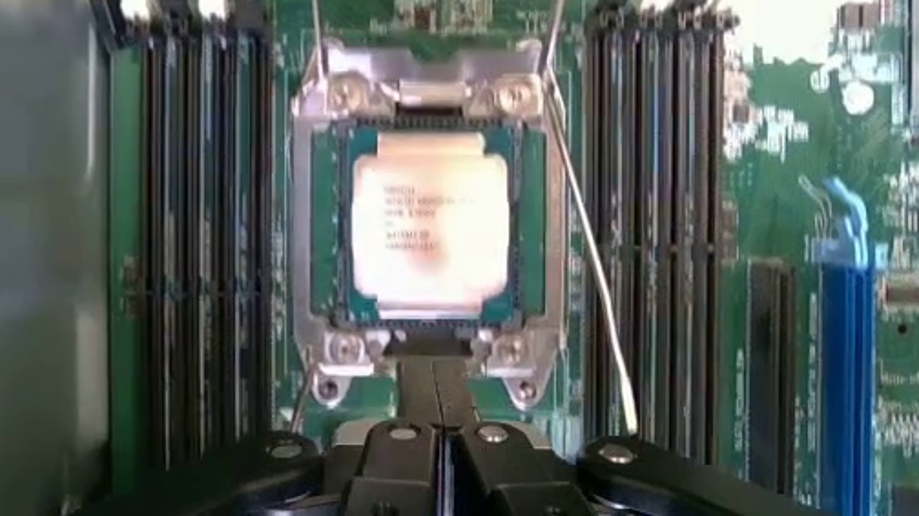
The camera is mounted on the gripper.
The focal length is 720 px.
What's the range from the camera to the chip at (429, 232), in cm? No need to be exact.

19 cm

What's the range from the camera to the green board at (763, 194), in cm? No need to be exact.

20 cm

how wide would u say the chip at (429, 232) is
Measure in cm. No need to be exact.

4 cm

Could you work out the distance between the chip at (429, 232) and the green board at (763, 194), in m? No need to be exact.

0.10 m

